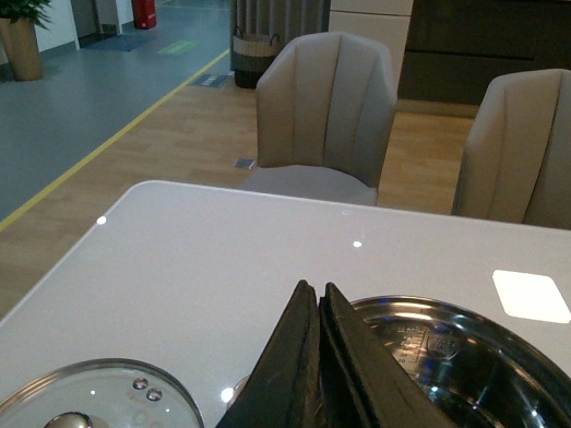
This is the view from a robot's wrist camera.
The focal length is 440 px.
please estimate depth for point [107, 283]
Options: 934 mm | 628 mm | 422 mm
628 mm
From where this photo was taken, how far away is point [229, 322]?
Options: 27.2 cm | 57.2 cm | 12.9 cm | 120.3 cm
57.2 cm
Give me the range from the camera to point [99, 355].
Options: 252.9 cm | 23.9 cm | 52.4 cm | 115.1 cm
52.4 cm
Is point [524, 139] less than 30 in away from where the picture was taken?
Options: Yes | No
No
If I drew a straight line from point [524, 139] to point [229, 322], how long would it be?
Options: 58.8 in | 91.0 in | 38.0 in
38.0 in
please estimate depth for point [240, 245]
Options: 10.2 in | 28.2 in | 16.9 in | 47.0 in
28.2 in
